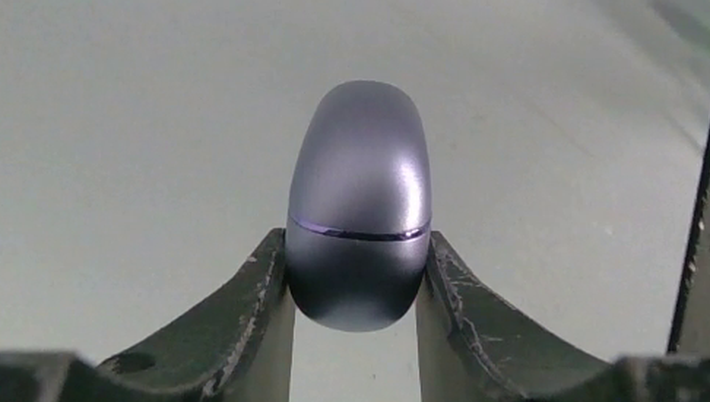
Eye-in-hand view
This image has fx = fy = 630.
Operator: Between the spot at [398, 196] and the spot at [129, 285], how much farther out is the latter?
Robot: Approximately 127 millimeters.
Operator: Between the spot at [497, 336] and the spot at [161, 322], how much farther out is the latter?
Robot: Approximately 169 millimeters.
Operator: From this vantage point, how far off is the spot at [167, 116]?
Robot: Approximately 265 millimeters.
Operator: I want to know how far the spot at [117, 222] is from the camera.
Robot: Approximately 250 millimeters.
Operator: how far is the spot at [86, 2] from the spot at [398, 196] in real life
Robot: Approximately 197 millimeters.
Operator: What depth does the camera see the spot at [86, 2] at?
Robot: Approximately 256 millimeters.
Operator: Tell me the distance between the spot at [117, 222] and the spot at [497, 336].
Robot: Approximately 201 millimeters.
